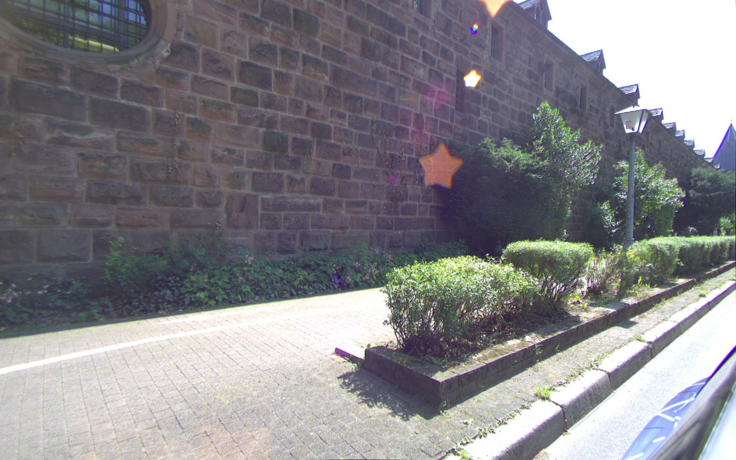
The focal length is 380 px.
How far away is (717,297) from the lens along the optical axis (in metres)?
7.32

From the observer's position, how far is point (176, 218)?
6543 mm

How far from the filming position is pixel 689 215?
3337cm

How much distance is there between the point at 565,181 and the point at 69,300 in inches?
523

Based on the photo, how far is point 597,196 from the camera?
60.6 feet

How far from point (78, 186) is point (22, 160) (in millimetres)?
694

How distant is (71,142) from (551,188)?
1224cm

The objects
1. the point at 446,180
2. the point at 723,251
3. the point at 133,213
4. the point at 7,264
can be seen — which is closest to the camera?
the point at 7,264

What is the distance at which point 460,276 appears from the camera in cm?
896

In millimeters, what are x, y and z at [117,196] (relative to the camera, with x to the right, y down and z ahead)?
(-3855, -435, 5976)

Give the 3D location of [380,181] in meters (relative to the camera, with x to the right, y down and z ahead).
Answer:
(0.44, -1.10, 9.74)

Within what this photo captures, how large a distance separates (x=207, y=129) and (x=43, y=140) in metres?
2.30

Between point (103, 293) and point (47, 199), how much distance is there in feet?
5.20

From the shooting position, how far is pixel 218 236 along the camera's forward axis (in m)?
7.07

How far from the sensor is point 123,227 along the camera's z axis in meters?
6.07

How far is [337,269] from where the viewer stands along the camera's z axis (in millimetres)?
7328

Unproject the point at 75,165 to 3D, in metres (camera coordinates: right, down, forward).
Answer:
(-4.25, -0.86, 5.63)

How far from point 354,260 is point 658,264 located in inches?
240

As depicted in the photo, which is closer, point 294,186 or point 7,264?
point 7,264

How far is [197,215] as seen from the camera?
269 inches

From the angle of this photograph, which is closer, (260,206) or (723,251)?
(260,206)

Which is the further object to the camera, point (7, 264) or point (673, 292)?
point (673, 292)

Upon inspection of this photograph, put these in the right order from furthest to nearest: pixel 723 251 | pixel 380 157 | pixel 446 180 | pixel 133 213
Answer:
pixel 723 251 → pixel 446 180 → pixel 380 157 → pixel 133 213
